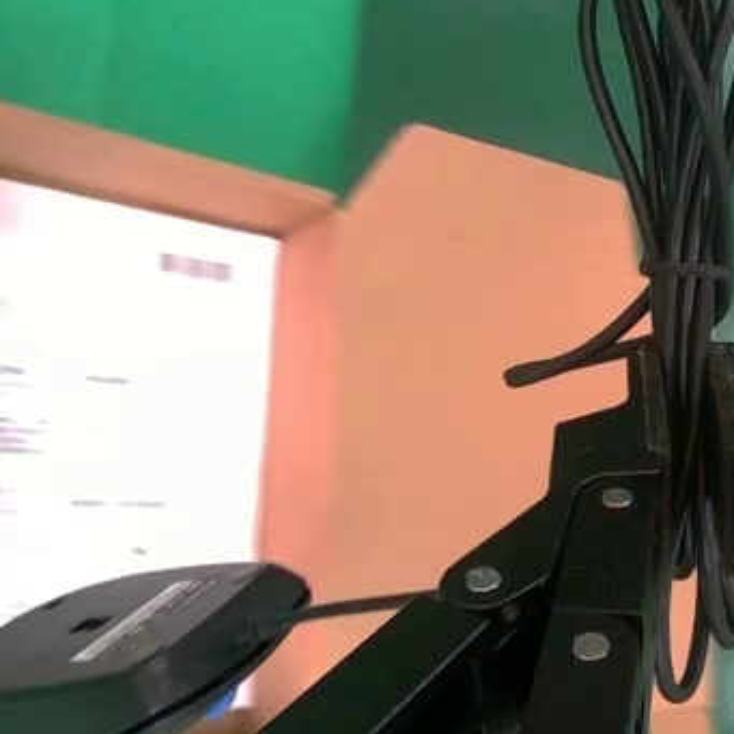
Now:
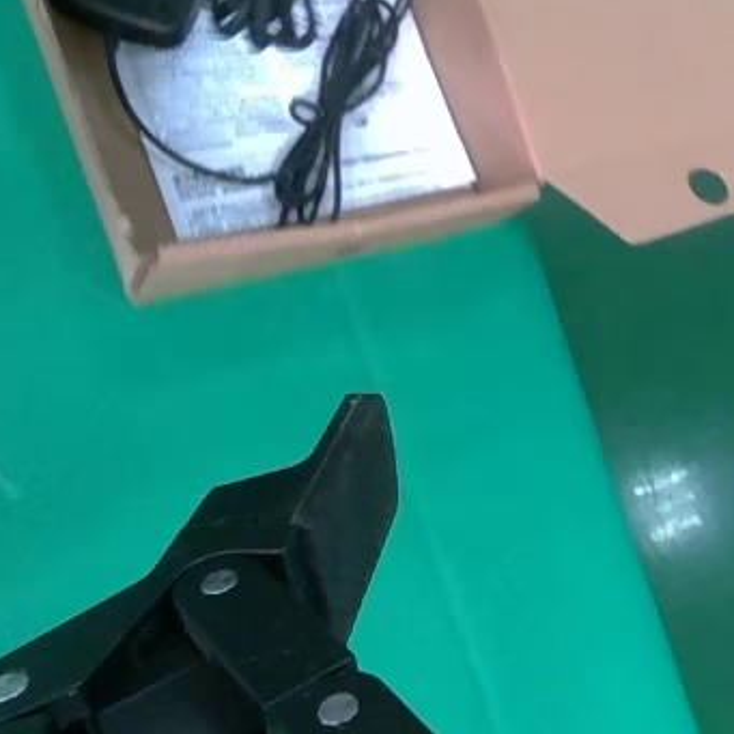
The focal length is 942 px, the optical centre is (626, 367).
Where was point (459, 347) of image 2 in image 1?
out of view
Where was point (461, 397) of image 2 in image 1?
out of view
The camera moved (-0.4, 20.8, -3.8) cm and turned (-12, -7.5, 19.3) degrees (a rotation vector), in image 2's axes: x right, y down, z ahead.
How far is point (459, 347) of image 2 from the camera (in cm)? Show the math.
Match in image 1: out of view, so can't triangulate
Estimated depth ≈ 45.1 cm
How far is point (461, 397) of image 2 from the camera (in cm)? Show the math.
Match in image 1: out of view, so can't triangulate
Estimated depth ≈ 44.8 cm
